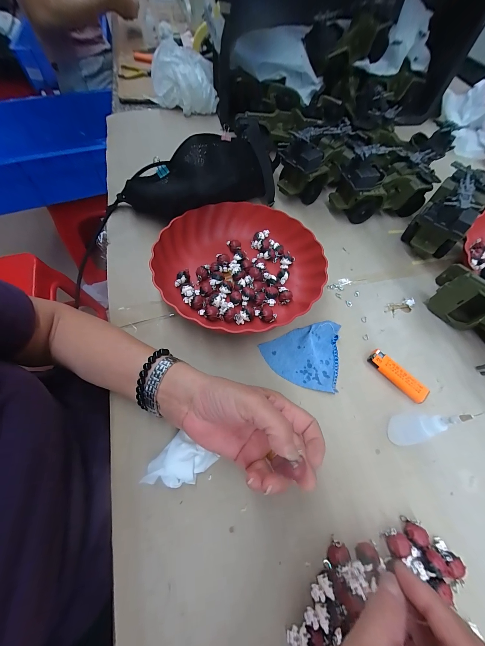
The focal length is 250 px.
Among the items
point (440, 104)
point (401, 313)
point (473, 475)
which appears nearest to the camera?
point (473, 475)

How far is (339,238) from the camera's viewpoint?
17.76 inches

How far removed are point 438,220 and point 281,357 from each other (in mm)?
342

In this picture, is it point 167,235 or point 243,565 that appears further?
point 167,235

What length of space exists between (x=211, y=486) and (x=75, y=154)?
2.911 feet

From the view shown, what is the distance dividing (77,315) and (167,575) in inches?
11.47

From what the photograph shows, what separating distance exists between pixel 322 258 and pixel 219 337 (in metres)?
0.189

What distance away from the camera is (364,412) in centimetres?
30.8

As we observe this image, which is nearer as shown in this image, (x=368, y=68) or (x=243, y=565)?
(x=243, y=565)

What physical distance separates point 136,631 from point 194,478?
122 mm

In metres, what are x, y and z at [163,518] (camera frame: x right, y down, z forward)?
(-0.080, 0.199, 0.251)

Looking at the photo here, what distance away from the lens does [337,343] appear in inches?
13.51

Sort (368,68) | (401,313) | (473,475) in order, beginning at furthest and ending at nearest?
(368,68), (401,313), (473,475)

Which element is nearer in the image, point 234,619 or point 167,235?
point 234,619

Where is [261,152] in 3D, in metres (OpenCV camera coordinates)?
(0.043, -0.389, 0.564)

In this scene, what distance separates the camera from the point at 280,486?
205mm

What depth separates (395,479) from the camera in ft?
0.912

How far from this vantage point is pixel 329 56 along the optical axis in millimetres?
540

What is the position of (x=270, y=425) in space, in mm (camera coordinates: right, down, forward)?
(22, 81, 196)

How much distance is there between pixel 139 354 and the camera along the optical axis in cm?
27.4

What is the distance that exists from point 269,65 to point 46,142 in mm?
784

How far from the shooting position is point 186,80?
1.788ft

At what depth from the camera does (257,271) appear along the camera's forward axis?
1.183 feet
